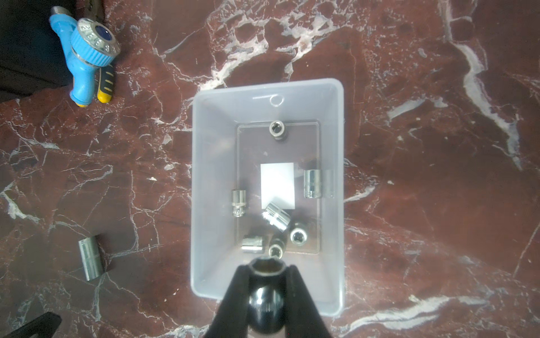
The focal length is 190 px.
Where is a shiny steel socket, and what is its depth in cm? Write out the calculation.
Pixel: (274, 215)
Edges: (265, 209), (288, 225)
Apparent span = sqrt((288 - 265)^2 + (225 - 209)^2) = 28 px
Actual span: about 2.6 cm
Depth = focal length * actual span / apparent span = 190 * 2.6 / 28 = 17.6 cm
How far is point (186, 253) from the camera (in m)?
0.226
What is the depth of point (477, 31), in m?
0.170
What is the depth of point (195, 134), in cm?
14.6
